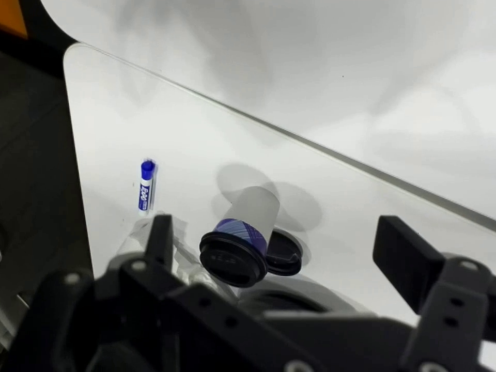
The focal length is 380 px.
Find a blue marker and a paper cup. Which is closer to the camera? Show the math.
Blue marker: at (145, 186), depth ≈ 54.6 cm
Paper cup: at (257, 206), depth ≈ 43.8 cm
Comparison: 43.8 < 54.6
Closer to the camera: paper cup
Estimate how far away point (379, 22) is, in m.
0.282
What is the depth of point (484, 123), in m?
0.296
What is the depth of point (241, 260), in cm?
39.2
